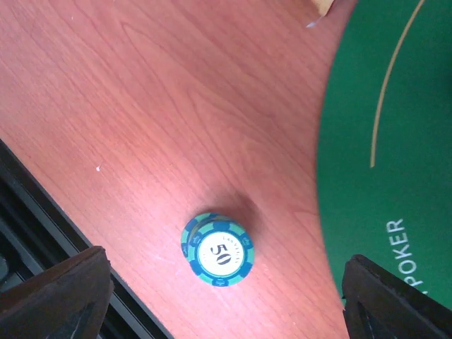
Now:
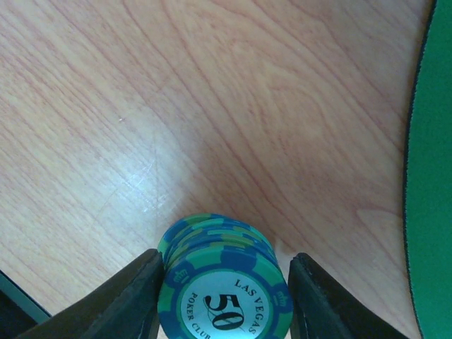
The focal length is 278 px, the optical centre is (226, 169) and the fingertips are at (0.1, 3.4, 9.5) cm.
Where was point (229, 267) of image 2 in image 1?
[217, 230]
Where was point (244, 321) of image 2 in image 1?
[231, 257]
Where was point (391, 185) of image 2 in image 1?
[311, 198]
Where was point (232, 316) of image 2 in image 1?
[225, 256]
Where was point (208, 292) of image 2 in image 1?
[211, 245]
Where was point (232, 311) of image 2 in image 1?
[224, 253]
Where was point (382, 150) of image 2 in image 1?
[304, 180]
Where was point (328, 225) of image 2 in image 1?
[279, 221]
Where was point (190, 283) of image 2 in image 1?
[201, 242]
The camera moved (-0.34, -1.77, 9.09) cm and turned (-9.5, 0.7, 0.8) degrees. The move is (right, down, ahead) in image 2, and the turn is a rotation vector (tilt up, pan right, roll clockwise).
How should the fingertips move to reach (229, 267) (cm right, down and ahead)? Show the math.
Match in image 1: (217, 230)
Lens distortion: small
Corrected for the turn = (217, 230) rotated by (9.5, -0.7, -0.8) degrees = (214, 183)
Parallax in y = 183 − 267 = -84 px
Pixels from centre = 183 − 169 = 14 px
Depth = (focal length × move down − pixels from centre × move ahead) / parallax = (278 × (-1.77) − 14 × 9.09) / (-84) = (-492.06 − 127.26) / (-84) = -619.32 / (-84) = 7.4 cm
Right of the camera = (x − centre x) × depth / focal length = (229 − 226) × 7.4 / 278 = 0.1 cm
Down from the camera = (y − centre y) × depth / focal length = (267 − 169) × 7.4 / 278 = 2.6 cm
Offset = (right, down, depth) − fingertips = (0.1, 2.6, 7.4) − (0.1, 3.4, 9.5) = (0.0, -0.8, -2.1) cm
Between the fingers? maybe
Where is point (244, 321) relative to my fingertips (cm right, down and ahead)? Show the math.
Match in image 1: (231, 257)
Lens distortion: small
Corrected for the turn = (231, 257) rotated by (9.5, -0.7, -0.8) degrees = (228, 208)
Parallax in y = 208 − 321 = -113 px
Pixels from centre = 208 − 169 = 39 px
Depth = (focal length × move down − pixels from centre × move ahead) / parallax = (278 × (-1.77) − 39 × 9.09) / (-113) = (-492.06 − 354.51) / (-113) = -846.57 / (-113) = 7.5 cm
Right of the camera = (x − centre x) × depth / focal length = (244 − 226) × 7.5 / 278 = 0.5 cm
Down from the camera = (y − centre y) × depth / focal length = (321 − 169) × 7.5 / 278 = 4.1 cm
Offset = (right, down, depth) − fingertips = (0.5, 4.1, 7.5) − (0.1, 3.4, 9.5) = (0.4, 0.7, -2.0) cm
Between the fingers? yes
